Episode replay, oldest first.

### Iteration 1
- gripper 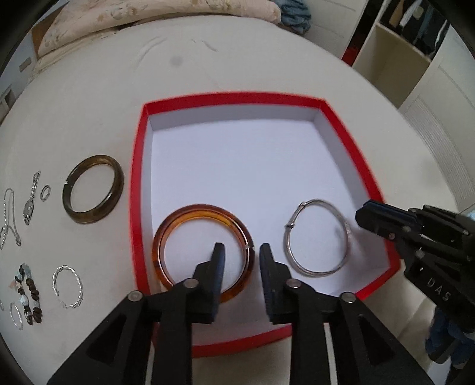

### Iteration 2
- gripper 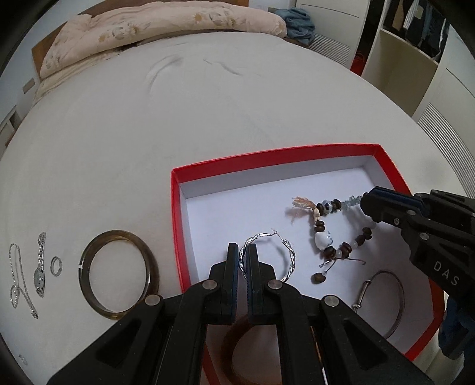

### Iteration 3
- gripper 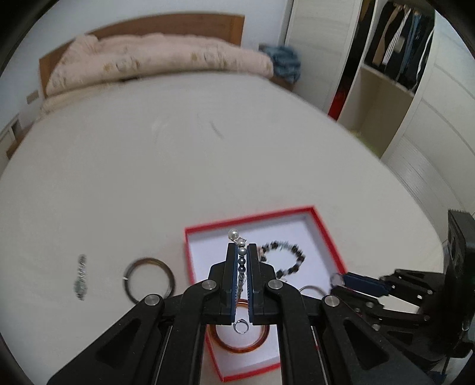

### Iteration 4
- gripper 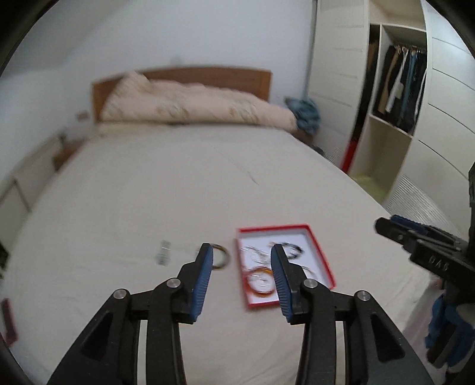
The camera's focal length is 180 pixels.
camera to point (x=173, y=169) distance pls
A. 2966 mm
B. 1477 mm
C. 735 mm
C. 735 mm
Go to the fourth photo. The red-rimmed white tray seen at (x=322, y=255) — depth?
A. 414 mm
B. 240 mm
A. 414 mm
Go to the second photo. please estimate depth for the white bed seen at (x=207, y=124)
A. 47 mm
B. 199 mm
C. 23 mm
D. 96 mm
B. 199 mm
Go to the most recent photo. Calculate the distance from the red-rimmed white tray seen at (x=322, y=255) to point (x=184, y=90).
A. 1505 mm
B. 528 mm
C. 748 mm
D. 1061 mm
A. 1505 mm
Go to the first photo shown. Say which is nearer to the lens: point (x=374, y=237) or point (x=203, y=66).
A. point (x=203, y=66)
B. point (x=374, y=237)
B. point (x=374, y=237)
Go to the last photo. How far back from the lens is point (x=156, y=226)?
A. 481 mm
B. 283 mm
A. 481 mm
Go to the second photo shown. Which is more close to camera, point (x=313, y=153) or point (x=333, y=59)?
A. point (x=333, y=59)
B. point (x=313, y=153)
B. point (x=313, y=153)
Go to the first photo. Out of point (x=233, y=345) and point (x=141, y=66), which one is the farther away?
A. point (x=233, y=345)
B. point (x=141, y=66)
B. point (x=141, y=66)
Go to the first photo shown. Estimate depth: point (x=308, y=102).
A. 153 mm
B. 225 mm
A. 153 mm
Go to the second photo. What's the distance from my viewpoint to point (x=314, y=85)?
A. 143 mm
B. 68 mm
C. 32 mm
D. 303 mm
D. 303 mm
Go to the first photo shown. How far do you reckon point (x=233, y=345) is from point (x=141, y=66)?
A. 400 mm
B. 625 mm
A. 400 mm
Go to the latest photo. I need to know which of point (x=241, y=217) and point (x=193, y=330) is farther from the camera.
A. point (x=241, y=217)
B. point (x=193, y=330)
A. point (x=241, y=217)
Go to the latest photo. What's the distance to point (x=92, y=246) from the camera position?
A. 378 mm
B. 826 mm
A. 378 mm
